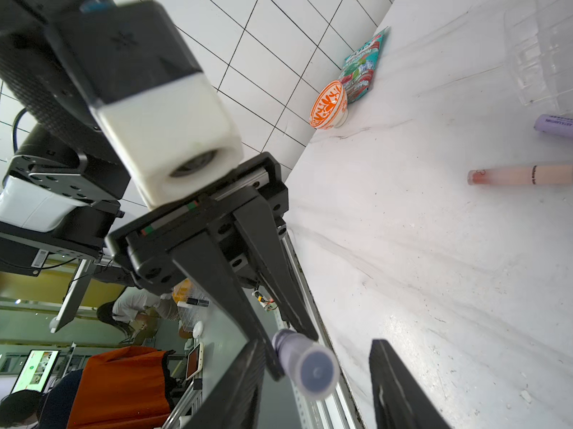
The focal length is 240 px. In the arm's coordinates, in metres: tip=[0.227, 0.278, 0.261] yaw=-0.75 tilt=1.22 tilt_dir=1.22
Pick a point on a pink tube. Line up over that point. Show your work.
Pink tube: pixel (522, 175)
Spot straight below the gripper: (501, 372)
Gap right in the image ≈ 0.086 m
Gap up in the image ≈ 0.167 m
Image right, in the arm's axes = (cos(yaw), sin(yaw)) = (cos(-0.75), sin(-0.75)) = (0.732, -0.682)
Image up, in the arm's axes = (-sin(yaw), cos(yaw)) = (0.682, 0.732)
Move = gap right × image right + gap up × image up = 0.086 × (0.732, -0.682) + 0.167 × (0.682, 0.732) = (0.177, 0.064) m
New position = tip + move = (0.227, 0.278) + (0.177, 0.064) = (0.404, 0.342) m
Length of the move = √(0.177² + 0.064²) = 0.188 m
Already lined up (within 0.02 m)? 0.188 ≥ 0.02, so no
